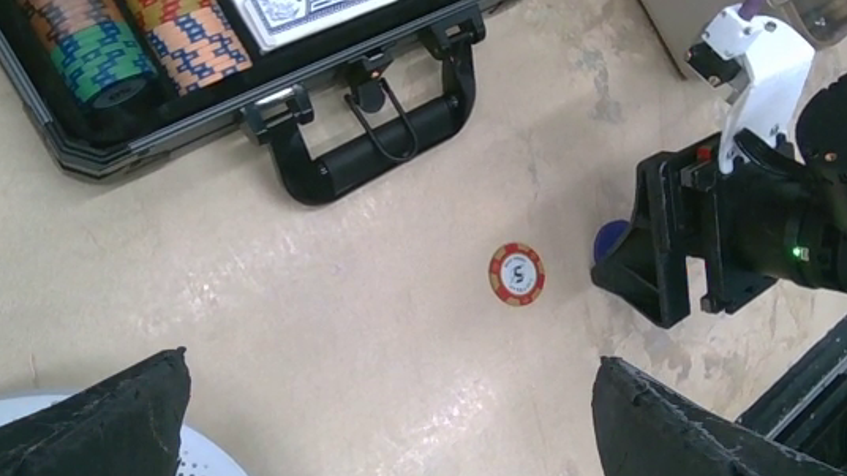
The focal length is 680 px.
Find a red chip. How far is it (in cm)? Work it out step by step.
Pixel: (517, 271)
Edge pixels: (517, 242), (517, 306)
Span in the image = 306 - 242 = 64 px
True span: about 4.0 cm
Depth = focal length * true span / span in the image = 680 * 4.0 / 64 = 42.5 cm
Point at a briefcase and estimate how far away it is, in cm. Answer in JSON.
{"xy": [87, 157], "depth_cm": 29.2}
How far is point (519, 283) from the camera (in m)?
0.434
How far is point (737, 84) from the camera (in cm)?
34.1
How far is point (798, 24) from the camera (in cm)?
41.6
